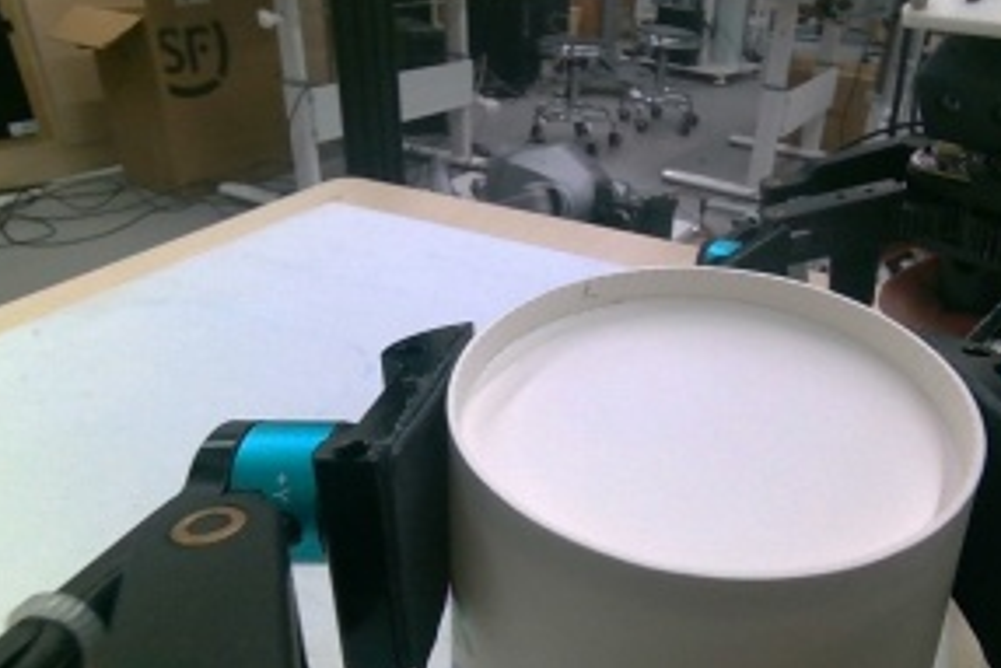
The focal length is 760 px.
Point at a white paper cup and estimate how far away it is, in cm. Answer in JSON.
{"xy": [715, 435], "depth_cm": 8.3}
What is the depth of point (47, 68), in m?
2.301
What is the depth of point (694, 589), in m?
0.063
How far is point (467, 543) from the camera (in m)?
0.078
